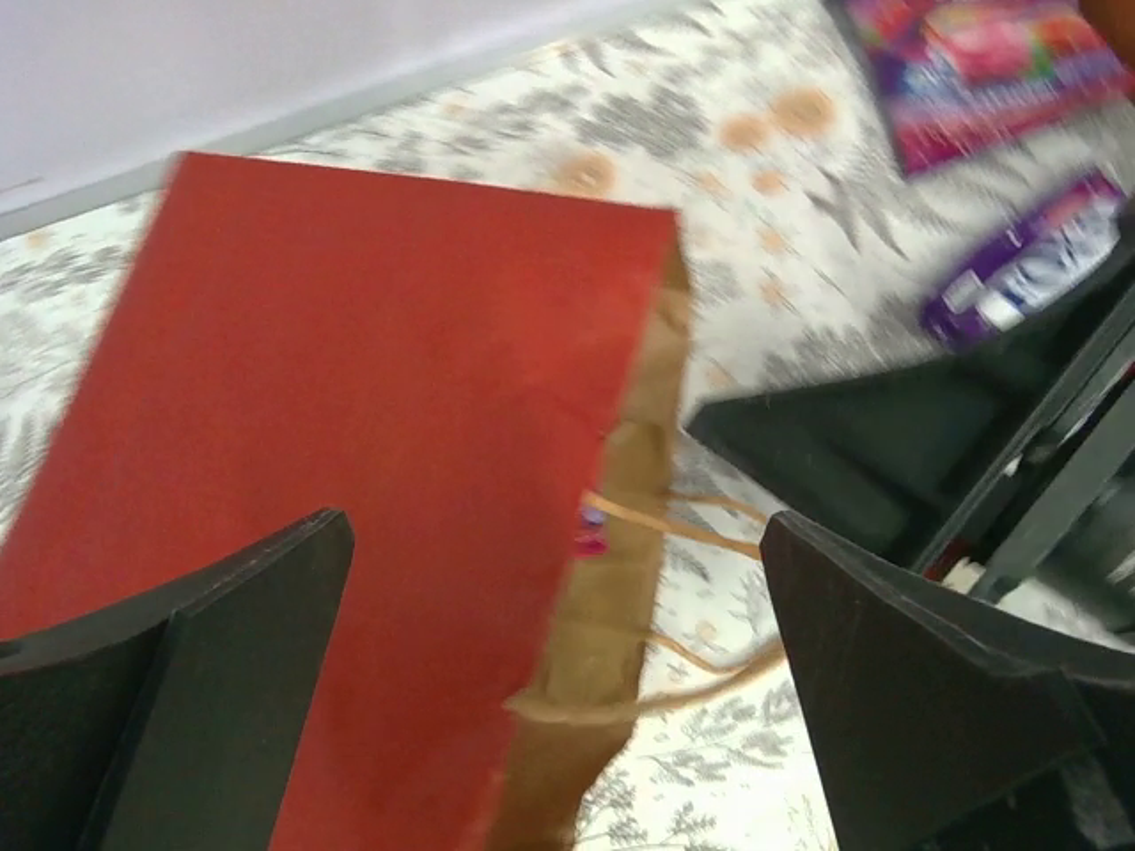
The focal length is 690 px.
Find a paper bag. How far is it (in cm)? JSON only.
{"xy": [355, 390], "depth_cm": 25.0}
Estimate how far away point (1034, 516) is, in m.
0.187
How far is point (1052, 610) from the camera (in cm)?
33.9
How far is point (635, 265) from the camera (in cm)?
24.3
